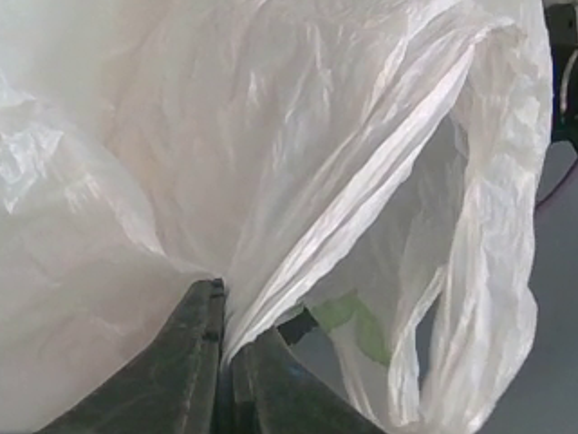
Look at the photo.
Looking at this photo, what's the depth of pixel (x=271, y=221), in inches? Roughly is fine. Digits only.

5

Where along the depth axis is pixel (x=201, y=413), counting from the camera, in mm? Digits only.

87

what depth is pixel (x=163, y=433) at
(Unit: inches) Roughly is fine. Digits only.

3

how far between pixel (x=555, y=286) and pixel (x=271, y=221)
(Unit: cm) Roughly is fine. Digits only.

58

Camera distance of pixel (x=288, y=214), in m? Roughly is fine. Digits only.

0.13

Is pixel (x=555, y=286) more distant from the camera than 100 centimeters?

No.

